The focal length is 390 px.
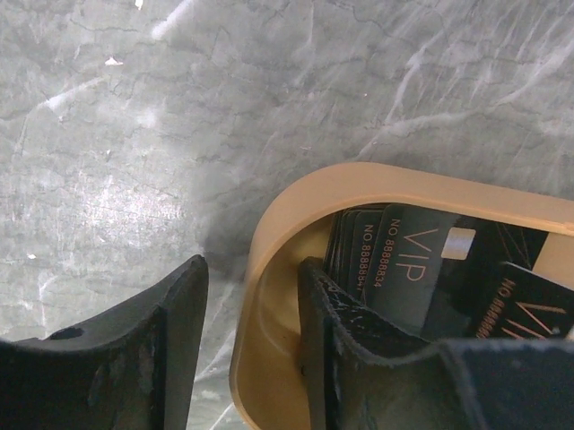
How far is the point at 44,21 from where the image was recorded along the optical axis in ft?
0.386

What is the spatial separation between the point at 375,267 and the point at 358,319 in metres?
0.042

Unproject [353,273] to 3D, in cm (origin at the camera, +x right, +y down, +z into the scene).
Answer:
(2.1, 1.9, 12.7)

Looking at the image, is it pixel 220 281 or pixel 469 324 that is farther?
pixel 220 281

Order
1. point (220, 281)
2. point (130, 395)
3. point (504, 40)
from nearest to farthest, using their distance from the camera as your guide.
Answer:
point (130, 395) → point (504, 40) → point (220, 281)

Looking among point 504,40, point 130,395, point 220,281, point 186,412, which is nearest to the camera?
point 130,395

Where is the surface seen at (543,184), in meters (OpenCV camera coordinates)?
(0.098, -0.011, 0.152)

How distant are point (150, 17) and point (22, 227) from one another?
0.303 feet

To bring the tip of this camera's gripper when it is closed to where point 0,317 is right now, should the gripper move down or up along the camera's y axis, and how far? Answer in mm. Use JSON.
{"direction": "down", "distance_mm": 26}

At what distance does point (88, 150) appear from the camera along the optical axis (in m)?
0.134

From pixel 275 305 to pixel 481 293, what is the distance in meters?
0.073

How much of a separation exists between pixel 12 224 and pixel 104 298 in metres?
0.046

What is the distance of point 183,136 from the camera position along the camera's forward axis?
0.442 feet

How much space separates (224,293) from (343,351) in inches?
4.10

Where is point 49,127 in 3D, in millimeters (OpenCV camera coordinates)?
(-83, -30, 130)

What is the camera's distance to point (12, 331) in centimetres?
16.2

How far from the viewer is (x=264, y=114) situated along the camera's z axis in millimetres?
134

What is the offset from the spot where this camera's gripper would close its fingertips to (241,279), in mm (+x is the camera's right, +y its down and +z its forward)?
(-5, 8, 10)

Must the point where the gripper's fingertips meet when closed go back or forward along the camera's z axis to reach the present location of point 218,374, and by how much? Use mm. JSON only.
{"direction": "forward", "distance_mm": 29}

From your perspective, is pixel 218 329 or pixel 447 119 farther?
pixel 218 329

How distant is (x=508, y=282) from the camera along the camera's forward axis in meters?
0.124

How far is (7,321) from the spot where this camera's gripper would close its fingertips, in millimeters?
111

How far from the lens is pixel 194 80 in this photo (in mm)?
128

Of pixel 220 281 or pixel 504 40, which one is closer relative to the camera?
pixel 504 40

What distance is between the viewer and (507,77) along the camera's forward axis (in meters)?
0.135

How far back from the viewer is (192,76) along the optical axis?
127 mm

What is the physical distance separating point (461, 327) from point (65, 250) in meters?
0.151
